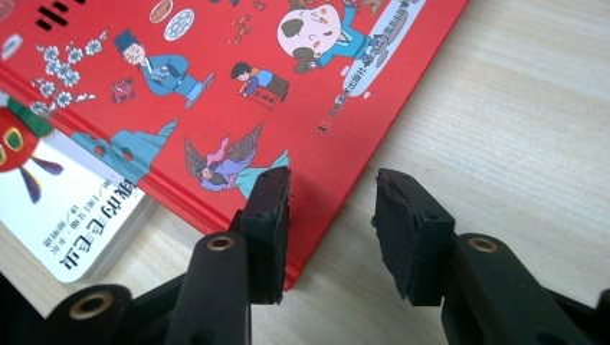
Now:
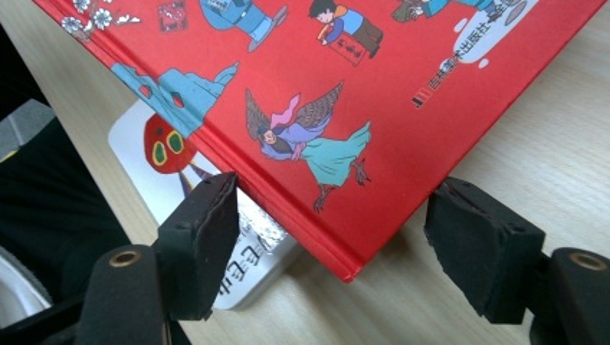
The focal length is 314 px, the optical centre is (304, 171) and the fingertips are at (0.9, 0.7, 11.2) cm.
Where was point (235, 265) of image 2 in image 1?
[81, 239]
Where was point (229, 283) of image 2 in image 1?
[76, 257]
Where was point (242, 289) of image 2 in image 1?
[88, 260]
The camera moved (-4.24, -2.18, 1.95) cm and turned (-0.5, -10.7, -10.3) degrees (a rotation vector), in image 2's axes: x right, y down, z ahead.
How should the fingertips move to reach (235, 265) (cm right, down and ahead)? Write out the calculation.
In image 1: (81, 239)
Lens distortion: small
With the camera's turn undone = (81, 239) rotated by (0.5, 10.7, 10.3) degrees = (153, 197)
Disparity in x = 153 - 235 = -82 px
Pixels from centre = 153 - 304 = -151 px
Depth = (focal length × move right - pixels from centre × move ahead) / disparity = (314 × (-4.24) - (-151) × 1.95) / (-82) = (-1331.36 - (-294.45)) / (-82) = -1036.91 / (-82) = 12.6 cm
Right of the camera = (x - centre x) × depth / focal length = (235 - 304) × 12.6 / 314 = -2.8 cm
Down from the camera = (y - centre y) × depth / focal length = (265 - 171) × 12.6 / 314 = 3.8 cm
From the fingertips = (right, down, depth) - fingertips = (-2.8, 3.8, 12.6) - (0.9, 0.7, 11.2) = (-3.7, 3.1, 1.4) cm
Between the fingers? no
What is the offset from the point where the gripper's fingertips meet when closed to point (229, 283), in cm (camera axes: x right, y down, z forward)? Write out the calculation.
In image 1: (76, 257)
Lens distortion: small
With the camera's turn undone = (76, 257) rotated by (0.5, 10.7, 10.3) degrees = (146, 212)
Disparity in x = 146 - 229 = -83 px
Pixels from centre = 146 - 304 = -158 px
Depth = (focal length × move right - pixels from centre × move ahead) / disparity = (314 × (-4.24) - (-158) × 1.95) / (-83) = (-1331.36 - (-308.1)) / (-83) = -1023.26 / (-83) = 12.3 cm
Right of the camera = (x - centre x) × depth / focal length = (229 - 304) × 12.3 / 314 = -2.9 cm
Down from the camera = (y - centre y) × depth / focal length = (283 - 171) × 12.3 / 314 = 4.4 cm
From the fingertips = (right, down, depth) - fingertips = (-2.9, 4.4, 12.3) - (0.9, 0.7, 11.2) = (-3.8, 3.7, 1.1) cm
Between the fingers? no
